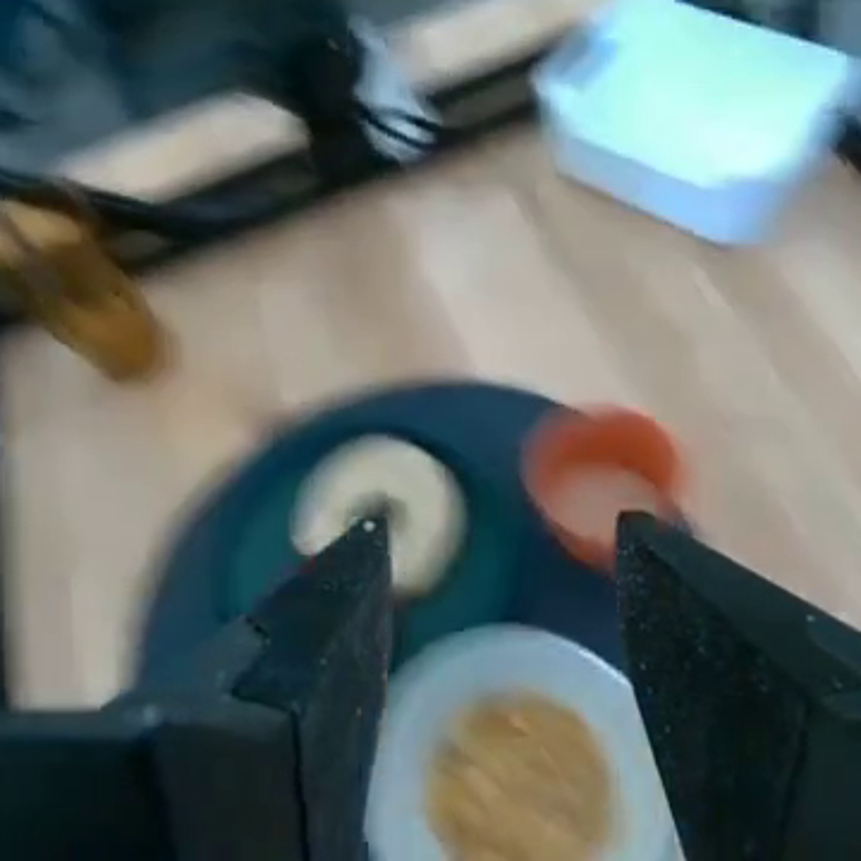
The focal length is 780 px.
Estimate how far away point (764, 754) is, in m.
0.067
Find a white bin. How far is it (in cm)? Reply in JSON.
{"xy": [699, 104], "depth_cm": 58.8}
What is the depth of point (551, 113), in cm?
60.8
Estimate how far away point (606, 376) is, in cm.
55.9
